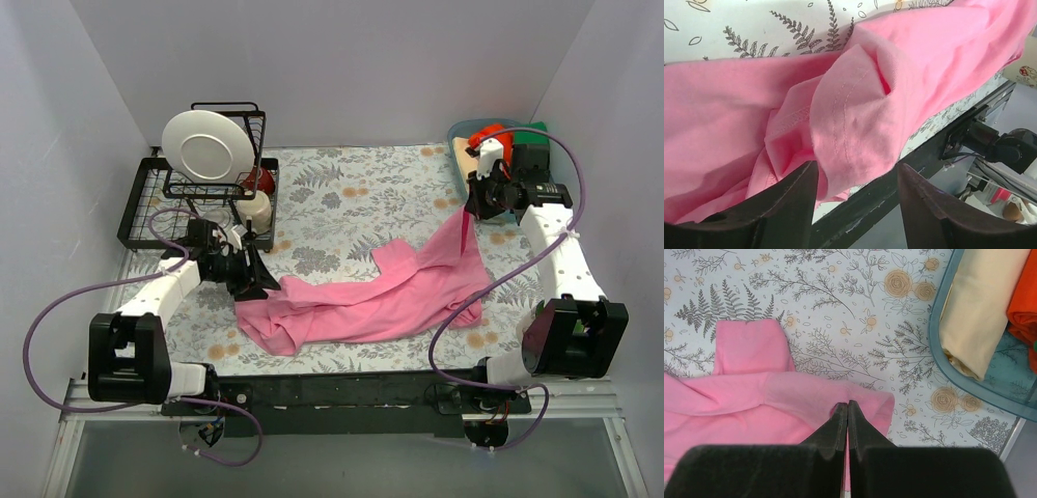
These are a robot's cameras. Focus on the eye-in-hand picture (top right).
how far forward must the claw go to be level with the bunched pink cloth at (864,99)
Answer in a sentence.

The forward offset of the bunched pink cloth at (864,99) from the gripper's fingertips along the approach axis is 2.3 cm.

